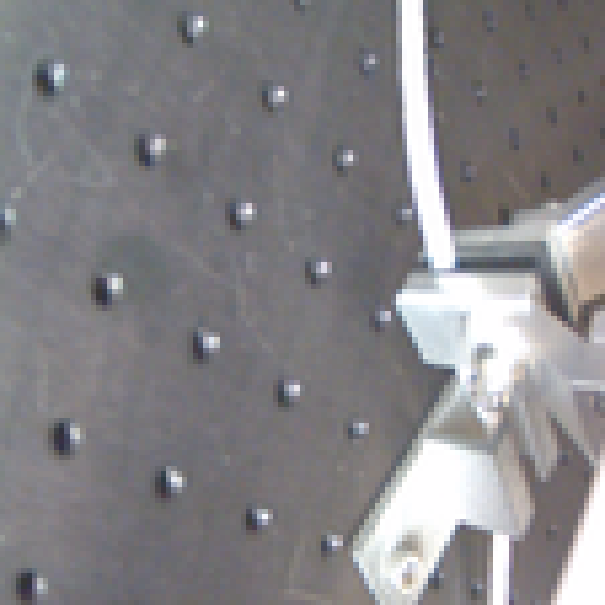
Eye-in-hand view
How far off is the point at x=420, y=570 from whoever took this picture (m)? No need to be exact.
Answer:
0.17 m
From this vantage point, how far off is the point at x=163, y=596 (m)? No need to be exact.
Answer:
0.12 m
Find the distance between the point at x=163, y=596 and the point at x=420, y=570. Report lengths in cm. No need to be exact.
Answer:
8 cm
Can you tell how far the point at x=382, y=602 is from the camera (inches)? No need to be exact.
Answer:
6 in
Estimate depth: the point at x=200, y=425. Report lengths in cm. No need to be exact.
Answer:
13 cm
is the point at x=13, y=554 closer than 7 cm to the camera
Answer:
no
